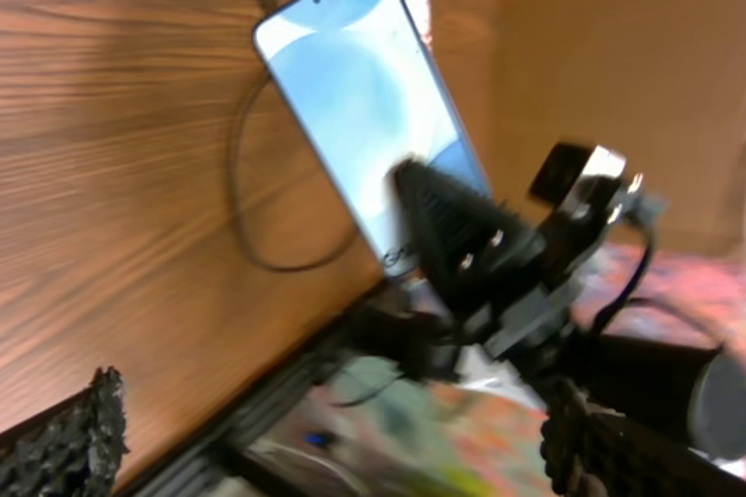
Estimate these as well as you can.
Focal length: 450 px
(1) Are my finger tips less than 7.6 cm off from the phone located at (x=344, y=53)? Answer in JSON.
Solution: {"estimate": false}
